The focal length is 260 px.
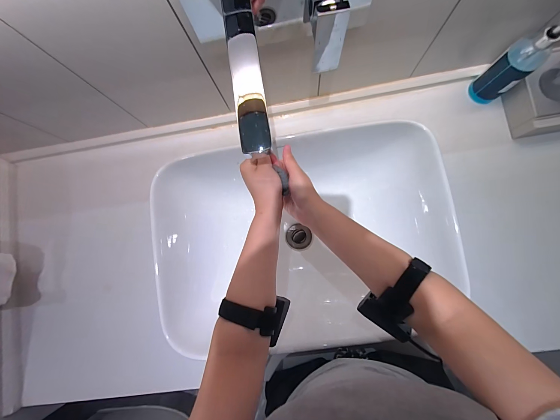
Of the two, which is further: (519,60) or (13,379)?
(13,379)

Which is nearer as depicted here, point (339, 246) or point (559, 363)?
point (339, 246)

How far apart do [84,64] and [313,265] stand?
550 millimetres

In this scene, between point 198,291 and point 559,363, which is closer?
point 198,291

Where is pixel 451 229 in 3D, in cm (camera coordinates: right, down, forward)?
(29.5, 3.4, 44.0)

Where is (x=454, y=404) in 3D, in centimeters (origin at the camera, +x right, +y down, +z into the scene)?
(13.1, 14.6, 19.2)

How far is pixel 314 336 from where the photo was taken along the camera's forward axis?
0.474 metres

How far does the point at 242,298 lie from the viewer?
338 millimetres

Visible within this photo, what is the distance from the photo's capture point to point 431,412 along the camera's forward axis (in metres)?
0.187

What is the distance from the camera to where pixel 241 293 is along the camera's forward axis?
1.120 feet

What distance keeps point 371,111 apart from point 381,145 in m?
0.168

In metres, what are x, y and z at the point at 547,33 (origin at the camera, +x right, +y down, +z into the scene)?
(0.437, -0.288, 0.417)

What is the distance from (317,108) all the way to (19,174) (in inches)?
30.19

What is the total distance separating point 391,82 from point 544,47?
0.240 meters

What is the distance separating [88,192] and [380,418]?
31.63 inches

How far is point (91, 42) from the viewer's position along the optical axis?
40.2 cm

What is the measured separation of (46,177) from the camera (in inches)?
27.48

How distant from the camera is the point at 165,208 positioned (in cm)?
48.5

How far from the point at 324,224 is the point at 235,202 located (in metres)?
0.284

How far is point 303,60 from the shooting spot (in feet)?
1.522

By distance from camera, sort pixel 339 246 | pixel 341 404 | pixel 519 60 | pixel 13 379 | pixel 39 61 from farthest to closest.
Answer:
1. pixel 13 379
2. pixel 519 60
3. pixel 39 61
4. pixel 339 246
5. pixel 341 404

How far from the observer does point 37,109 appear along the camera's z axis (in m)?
0.475

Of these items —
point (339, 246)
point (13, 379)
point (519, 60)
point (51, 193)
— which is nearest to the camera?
point (339, 246)
